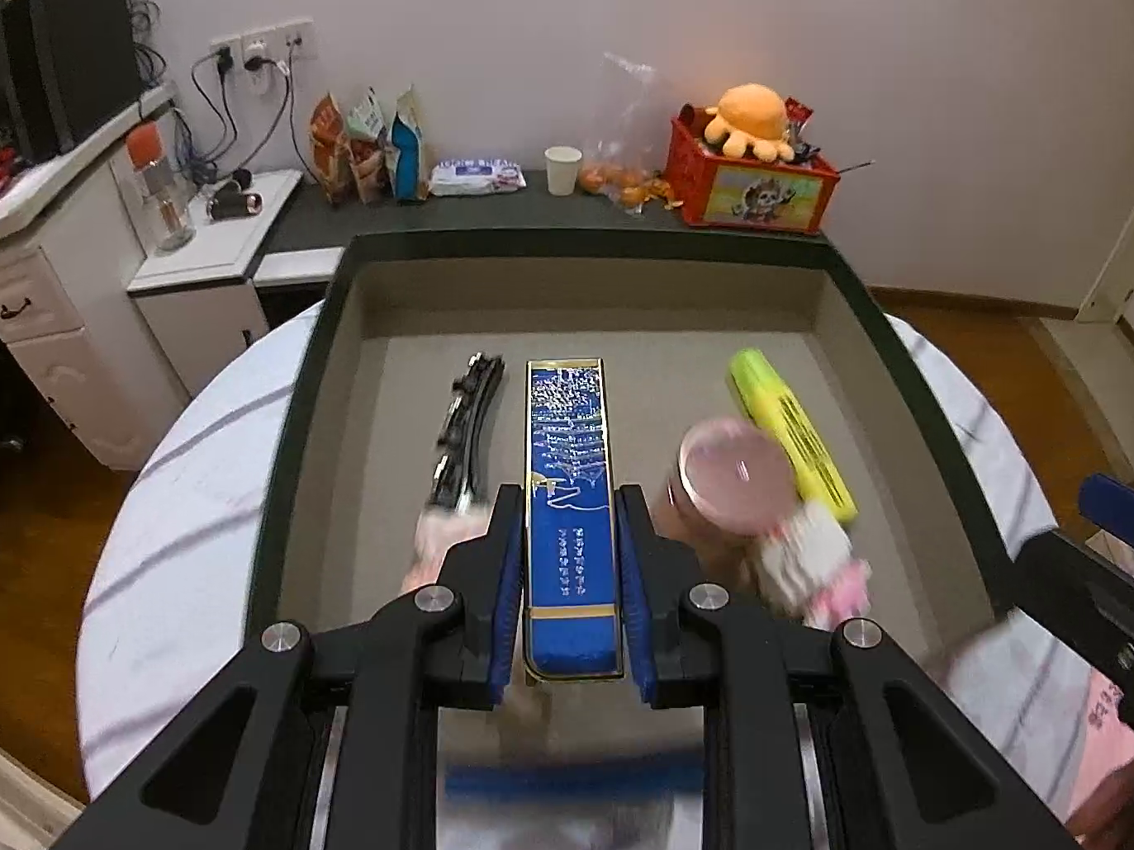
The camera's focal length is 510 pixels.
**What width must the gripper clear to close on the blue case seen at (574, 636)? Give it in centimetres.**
Best guess: 1.9 centimetres.

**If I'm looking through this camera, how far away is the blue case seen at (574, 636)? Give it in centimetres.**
9.4 centimetres or so.

